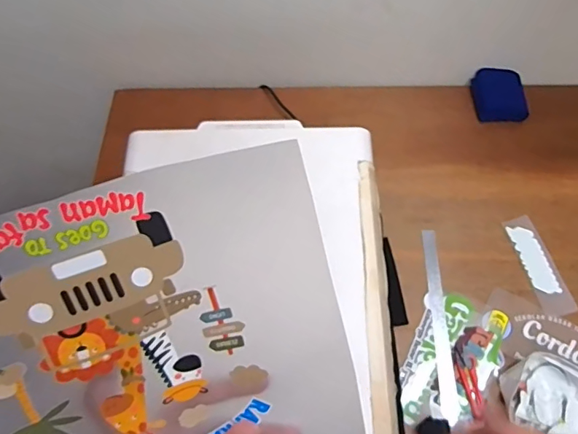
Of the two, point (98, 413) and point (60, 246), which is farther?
point (98, 413)

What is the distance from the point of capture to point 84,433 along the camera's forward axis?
27.7cm

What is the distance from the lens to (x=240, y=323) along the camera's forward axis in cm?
28.2

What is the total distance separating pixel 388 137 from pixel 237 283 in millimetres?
813

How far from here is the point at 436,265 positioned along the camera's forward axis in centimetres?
86.1

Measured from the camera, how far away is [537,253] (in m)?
0.860

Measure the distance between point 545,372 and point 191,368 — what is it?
706 mm

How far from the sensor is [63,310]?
25.7 centimetres

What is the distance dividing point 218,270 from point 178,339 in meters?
0.051

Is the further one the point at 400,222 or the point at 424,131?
the point at 424,131

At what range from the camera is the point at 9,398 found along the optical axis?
0.258 m

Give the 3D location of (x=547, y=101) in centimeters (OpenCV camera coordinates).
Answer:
(59.5, -26.5, 103.0)

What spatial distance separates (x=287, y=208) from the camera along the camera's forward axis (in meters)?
0.262

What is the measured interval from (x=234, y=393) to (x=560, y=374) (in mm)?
696

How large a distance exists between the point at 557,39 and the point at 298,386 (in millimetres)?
1063

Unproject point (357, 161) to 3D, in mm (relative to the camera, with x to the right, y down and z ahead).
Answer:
(115, -90, 760)

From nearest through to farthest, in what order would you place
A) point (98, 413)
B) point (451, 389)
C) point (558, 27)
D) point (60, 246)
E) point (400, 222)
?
point (60, 246)
point (98, 413)
point (451, 389)
point (400, 222)
point (558, 27)

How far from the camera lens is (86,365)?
0.877ft

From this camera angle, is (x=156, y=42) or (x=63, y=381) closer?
(x=63, y=381)

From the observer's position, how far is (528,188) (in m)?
0.911

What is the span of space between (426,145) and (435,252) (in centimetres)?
25.8

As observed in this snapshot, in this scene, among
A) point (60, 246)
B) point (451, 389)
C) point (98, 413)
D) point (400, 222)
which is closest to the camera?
point (60, 246)

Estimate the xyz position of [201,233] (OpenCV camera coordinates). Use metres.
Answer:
(-0.048, 0.009, 0.265)
